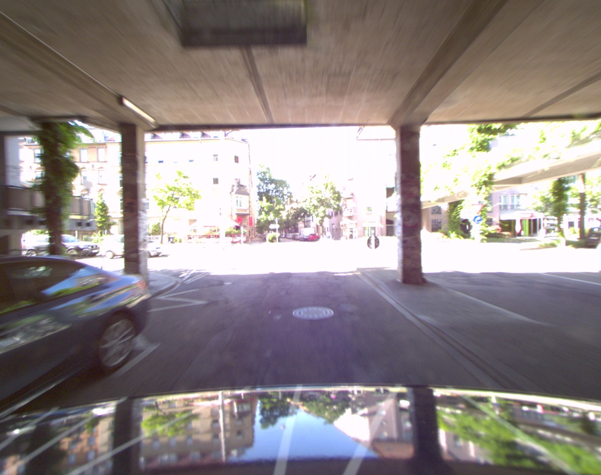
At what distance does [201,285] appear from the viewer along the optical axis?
32.0 ft

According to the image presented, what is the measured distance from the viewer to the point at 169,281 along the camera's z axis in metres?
10.7

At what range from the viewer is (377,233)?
44222mm

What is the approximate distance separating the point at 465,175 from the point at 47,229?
23.7m

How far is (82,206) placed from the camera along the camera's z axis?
445 inches

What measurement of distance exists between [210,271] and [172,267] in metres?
3.05

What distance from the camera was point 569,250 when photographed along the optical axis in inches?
751

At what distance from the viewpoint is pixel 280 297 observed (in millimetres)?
7709

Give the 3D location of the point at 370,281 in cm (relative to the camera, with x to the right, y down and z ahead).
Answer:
(217, 138, 907)

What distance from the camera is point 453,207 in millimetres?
33600

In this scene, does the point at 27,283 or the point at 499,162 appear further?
the point at 499,162

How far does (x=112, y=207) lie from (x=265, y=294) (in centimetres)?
4697

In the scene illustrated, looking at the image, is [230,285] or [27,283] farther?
[230,285]

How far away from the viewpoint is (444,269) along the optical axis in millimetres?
12144

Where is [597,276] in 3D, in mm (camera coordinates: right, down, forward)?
(10332, 1358, 10144)

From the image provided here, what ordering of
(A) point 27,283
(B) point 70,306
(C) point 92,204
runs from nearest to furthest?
1. (A) point 27,283
2. (B) point 70,306
3. (C) point 92,204

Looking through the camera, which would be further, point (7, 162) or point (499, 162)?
point (499, 162)

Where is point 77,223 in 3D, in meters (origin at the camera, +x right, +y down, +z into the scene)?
(-8.28, -0.52, 10.84)

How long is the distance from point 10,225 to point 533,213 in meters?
51.6

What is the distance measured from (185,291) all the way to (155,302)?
130 centimetres

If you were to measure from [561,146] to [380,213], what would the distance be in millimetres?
30221

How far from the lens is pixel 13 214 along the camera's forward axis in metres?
8.58

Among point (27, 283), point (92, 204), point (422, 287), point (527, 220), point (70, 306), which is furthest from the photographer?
point (527, 220)
